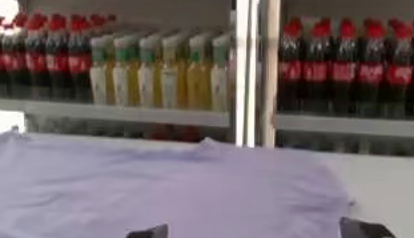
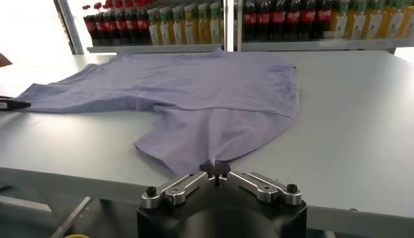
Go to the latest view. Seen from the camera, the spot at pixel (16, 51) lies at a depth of 86.5 inches.
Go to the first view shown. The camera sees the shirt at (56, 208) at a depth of 15.6 inches.
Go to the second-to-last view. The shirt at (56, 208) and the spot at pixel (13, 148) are 6.2 inches apart.
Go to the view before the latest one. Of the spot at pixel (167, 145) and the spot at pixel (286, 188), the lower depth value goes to the spot at pixel (286, 188).
